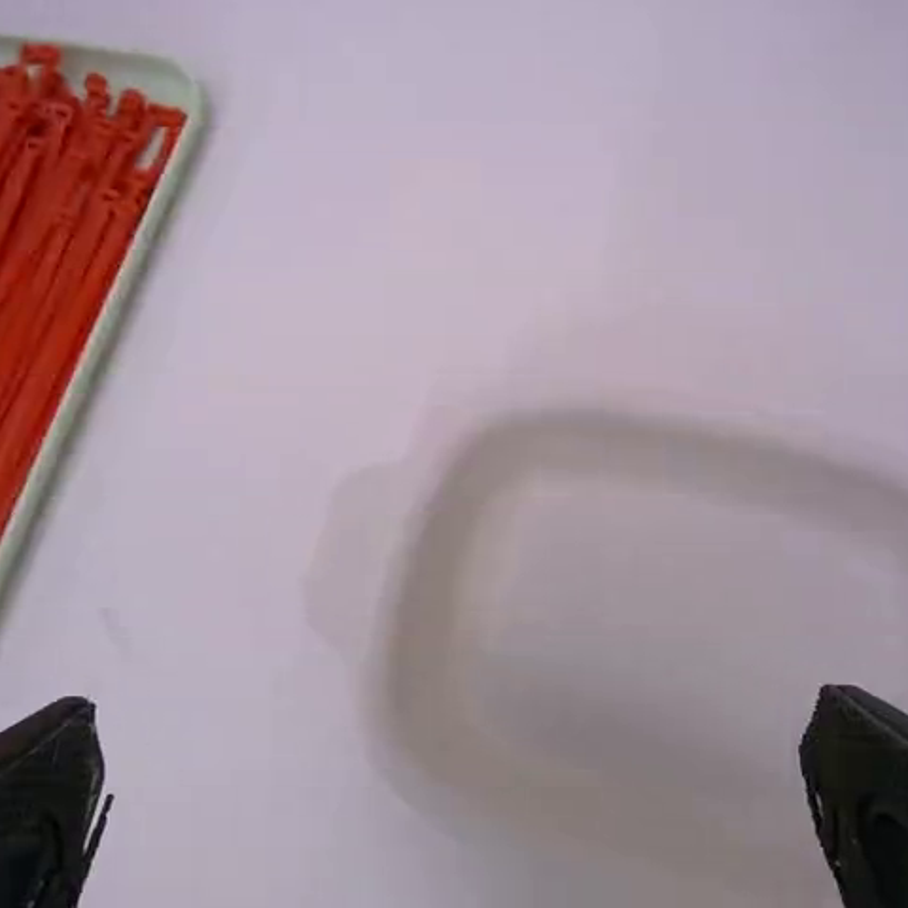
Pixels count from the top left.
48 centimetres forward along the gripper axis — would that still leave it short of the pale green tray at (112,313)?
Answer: No.
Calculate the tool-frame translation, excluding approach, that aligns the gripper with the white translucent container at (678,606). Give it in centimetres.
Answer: Right by 7.7 centimetres, then down by 8.4 centimetres.
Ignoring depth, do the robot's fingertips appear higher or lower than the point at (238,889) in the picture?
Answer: Higher.
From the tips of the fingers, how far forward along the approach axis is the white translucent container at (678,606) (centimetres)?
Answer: About 14.0 centimetres.
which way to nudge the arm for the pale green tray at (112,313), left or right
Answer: Left.
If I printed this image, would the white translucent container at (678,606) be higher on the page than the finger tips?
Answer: Yes.
